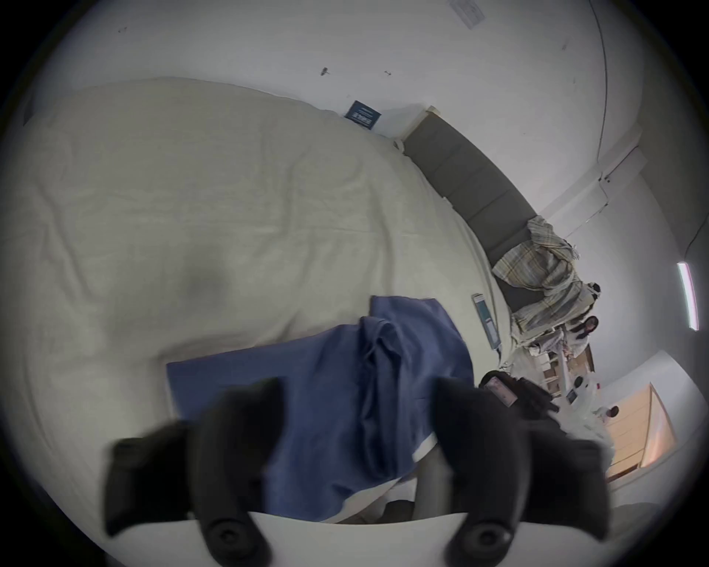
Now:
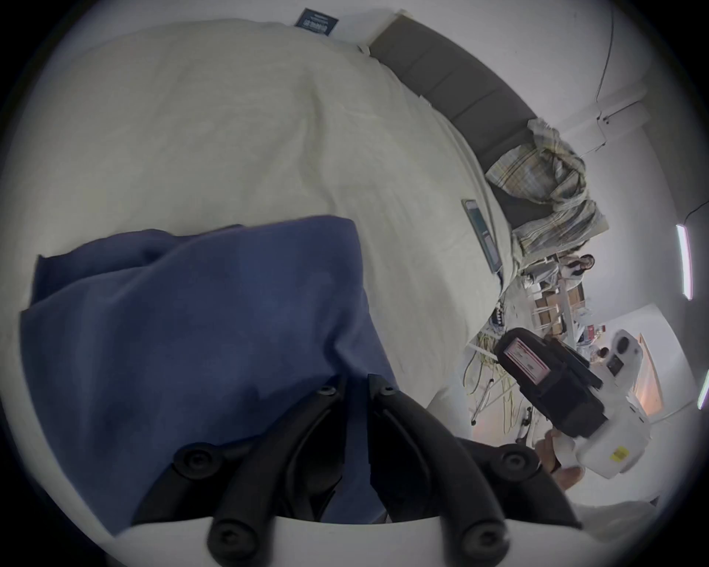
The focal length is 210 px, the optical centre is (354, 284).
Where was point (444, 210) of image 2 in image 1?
[458, 307]
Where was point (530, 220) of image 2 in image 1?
[526, 304]
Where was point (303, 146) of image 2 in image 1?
[384, 271]
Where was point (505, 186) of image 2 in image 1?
[507, 278]
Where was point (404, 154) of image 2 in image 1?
[435, 267]
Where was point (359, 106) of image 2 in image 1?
[407, 227]
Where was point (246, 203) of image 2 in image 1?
[363, 309]
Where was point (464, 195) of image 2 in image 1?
[474, 290]
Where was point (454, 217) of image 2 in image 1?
[465, 311]
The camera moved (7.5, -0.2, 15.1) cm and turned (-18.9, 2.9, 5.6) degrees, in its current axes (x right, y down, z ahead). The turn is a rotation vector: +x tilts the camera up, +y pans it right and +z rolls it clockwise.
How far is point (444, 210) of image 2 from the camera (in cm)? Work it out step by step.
Match in image 1: (458, 307)
Lens distortion: too large to triangulate
Depth by eye ≈ 30.3 cm
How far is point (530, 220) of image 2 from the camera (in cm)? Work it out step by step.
Match in image 1: (526, 304)
Lens distortion: too large to triangulate
Depth by eye ≈ 43.5 cm
